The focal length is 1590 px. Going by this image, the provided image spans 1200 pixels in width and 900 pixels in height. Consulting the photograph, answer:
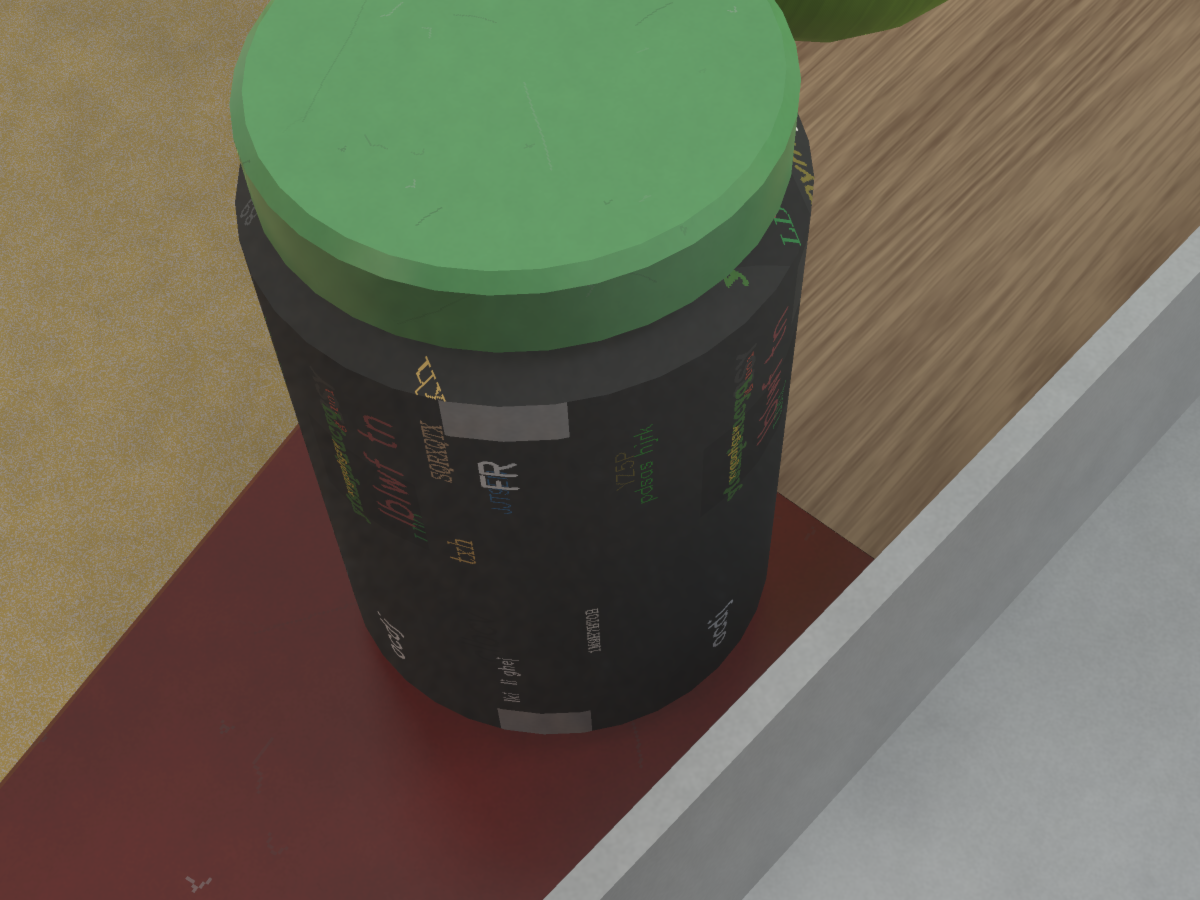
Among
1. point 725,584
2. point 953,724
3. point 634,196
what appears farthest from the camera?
point 953,724

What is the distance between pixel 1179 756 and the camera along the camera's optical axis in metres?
0.280

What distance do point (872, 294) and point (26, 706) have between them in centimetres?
82.9

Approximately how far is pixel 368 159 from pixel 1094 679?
6.67 inches

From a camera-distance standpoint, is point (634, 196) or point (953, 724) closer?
point (634, 196)

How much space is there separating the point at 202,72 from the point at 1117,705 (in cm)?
120.3

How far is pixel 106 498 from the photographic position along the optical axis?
1.112m

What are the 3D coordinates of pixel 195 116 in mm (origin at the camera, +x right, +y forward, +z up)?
(-336, 1319, 277)

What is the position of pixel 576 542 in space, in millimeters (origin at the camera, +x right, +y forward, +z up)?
(-3, 228, -13)

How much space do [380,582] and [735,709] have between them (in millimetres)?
73

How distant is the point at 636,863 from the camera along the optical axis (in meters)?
0.199

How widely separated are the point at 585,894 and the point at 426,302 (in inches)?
2.96

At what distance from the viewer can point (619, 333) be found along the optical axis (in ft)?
0.642

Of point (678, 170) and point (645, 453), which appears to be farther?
point (645, 453)

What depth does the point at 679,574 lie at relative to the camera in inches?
9.73

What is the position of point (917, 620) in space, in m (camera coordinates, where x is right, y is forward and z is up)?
(0.048, 0.242, -0.026)

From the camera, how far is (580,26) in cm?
20.8

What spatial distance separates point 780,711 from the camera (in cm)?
21.0

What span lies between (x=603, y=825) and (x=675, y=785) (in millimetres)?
79

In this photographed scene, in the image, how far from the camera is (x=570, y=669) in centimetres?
26.1

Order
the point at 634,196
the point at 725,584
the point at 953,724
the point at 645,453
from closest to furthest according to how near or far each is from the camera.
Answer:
the point at 634,196
the point at 645,453
the point at 725,584
the point at 953,724

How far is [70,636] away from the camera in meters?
1.052
